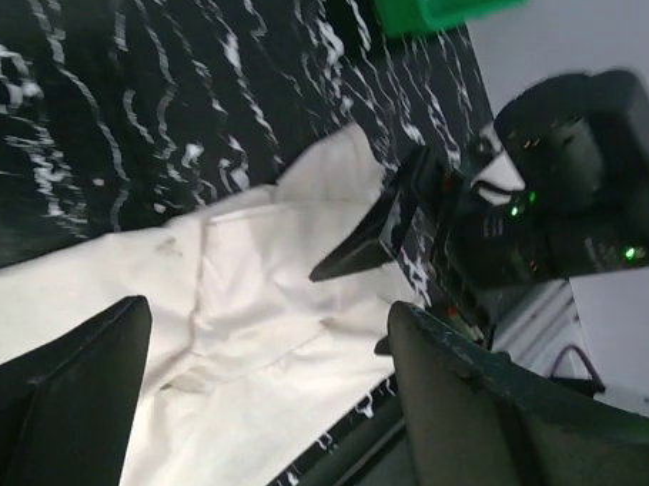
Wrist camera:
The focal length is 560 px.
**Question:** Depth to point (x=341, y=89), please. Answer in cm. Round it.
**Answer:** 55 cm

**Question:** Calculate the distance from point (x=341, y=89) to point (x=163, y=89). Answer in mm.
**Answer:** 199 mm

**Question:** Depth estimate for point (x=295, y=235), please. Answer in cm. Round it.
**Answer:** 48 cm

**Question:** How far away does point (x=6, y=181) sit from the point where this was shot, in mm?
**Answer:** 332 mm

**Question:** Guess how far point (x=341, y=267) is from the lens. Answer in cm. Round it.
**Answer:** 38 cm

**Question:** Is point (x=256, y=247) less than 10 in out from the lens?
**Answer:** no

